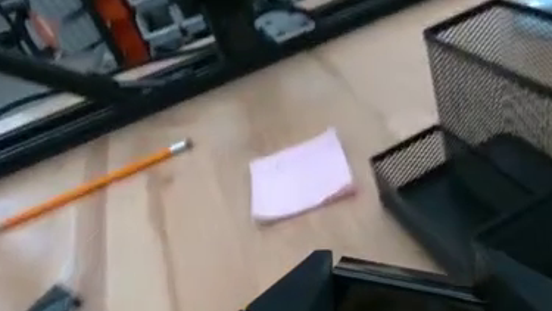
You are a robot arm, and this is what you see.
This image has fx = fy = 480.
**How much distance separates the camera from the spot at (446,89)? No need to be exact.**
I'd say 0.27 m.

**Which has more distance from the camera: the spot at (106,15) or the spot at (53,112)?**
The spot at (106,15) sits farther back.

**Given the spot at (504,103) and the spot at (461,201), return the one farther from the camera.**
The spot at (461,201) is the farther one.

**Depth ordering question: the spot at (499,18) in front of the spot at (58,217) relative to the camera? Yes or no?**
yes

